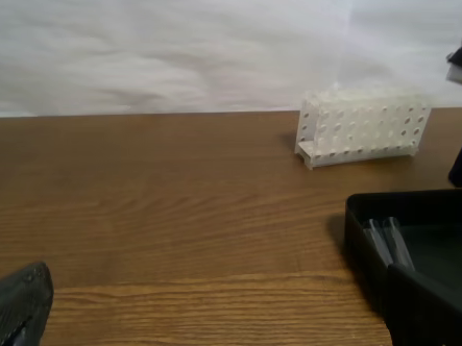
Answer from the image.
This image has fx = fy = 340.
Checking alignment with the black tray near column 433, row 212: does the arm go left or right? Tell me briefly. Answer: Going by the photo, right.
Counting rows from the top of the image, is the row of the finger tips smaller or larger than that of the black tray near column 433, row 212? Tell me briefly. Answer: The row number is larger for the finger tips.
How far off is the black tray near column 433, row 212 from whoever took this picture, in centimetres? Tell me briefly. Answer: 36.3 centimetres, roughly.
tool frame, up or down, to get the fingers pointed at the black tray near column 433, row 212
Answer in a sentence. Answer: Go down.
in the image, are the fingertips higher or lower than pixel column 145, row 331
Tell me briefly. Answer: The fingertips are higher in the image.
